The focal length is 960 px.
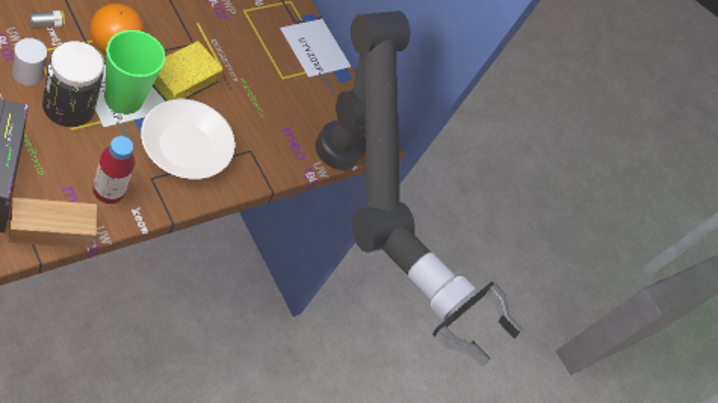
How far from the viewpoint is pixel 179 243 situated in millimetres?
2140

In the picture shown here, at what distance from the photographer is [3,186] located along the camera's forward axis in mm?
1217

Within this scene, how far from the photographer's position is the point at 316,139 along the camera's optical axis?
155.2 cm

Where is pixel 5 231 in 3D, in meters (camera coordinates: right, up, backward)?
(-0.484, -0.042, -1.289)

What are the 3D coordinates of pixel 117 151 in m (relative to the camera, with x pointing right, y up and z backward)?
(-0.325, 0.067, -1.277)

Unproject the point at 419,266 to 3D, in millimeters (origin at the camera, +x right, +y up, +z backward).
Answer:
(79, -85, -1287)

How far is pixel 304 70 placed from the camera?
1629mm

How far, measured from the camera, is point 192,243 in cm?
215.2

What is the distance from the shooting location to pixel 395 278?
2.30 m

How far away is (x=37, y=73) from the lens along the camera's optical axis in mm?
1400

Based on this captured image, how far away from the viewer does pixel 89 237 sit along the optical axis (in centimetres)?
129.6

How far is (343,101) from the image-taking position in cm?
145.5
